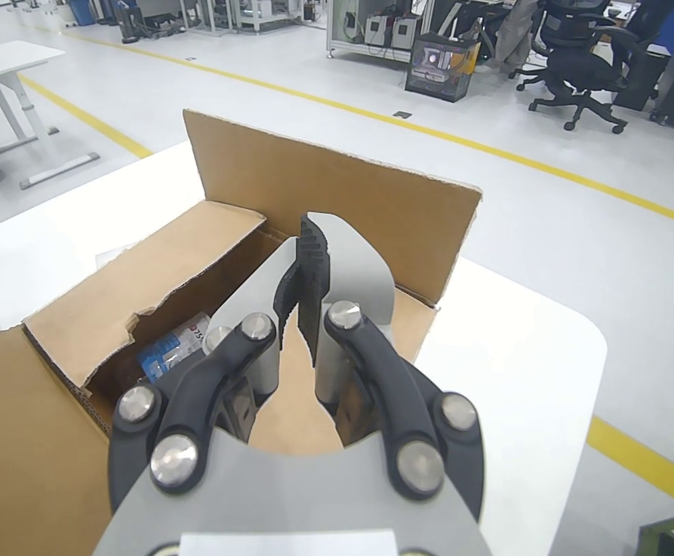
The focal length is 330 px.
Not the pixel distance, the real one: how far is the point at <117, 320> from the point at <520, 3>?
373.0cm
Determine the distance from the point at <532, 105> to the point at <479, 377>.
298.4cm
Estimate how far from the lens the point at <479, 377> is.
44.5cm
